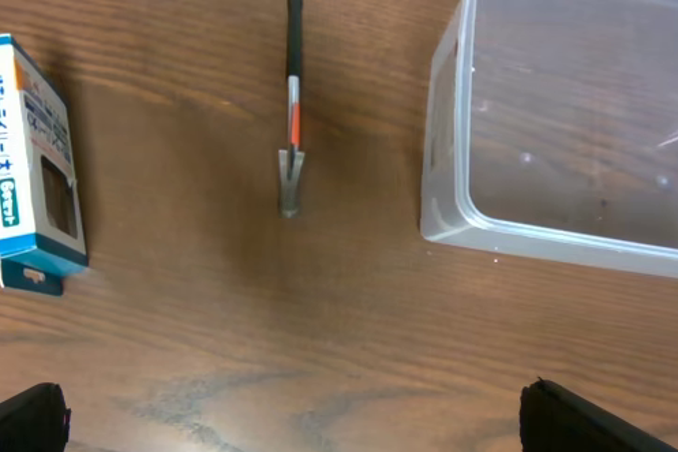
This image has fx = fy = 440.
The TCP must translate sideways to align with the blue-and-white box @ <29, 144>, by 16 cm to the left.
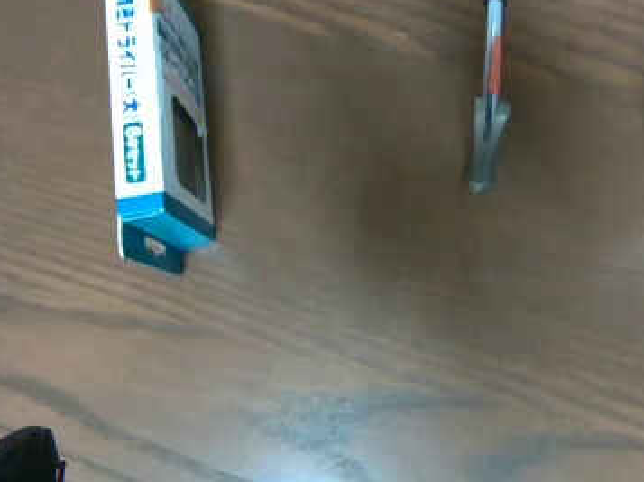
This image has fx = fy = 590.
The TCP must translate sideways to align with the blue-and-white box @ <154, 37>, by 10 cm to the left.
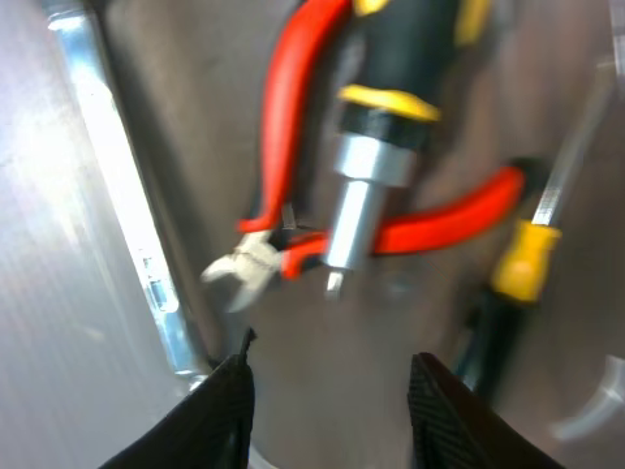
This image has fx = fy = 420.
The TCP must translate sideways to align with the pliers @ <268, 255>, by 2 cm to the left.
